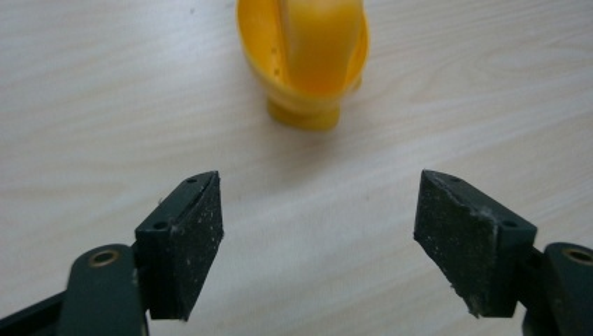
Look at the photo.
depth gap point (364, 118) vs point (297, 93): 5.8 centimetres.
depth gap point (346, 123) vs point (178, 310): 14.2 centimetres.
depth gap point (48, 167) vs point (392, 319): 2.8 centimetres.
